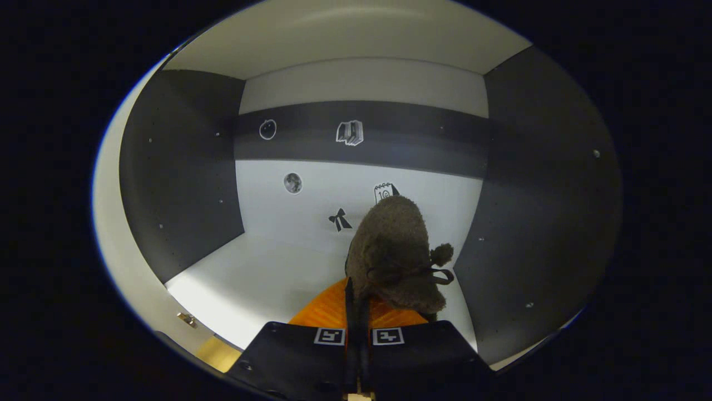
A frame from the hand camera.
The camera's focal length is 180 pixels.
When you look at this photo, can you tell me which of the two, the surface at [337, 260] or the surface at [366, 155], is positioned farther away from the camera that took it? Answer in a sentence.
In this photo, of the surface at [337, 260] and the surface at [366, 155], the more distant one is the surface at [337, 260].
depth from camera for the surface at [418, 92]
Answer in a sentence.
In this image, the depth of the surface at [418, 92] is roughly 22.7 cm.
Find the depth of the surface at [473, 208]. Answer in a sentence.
In this image, the depth of the surface at [473, 208] is roughly 26.8 cm.
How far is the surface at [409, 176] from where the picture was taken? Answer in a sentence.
In camera coordinates, the surface at [409, 176] has a depth of 27.8 cm.
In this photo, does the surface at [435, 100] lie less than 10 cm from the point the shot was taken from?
no
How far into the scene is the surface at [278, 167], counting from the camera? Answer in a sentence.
From the lens, the surface at [278, 167] is about 31.8 cm away.
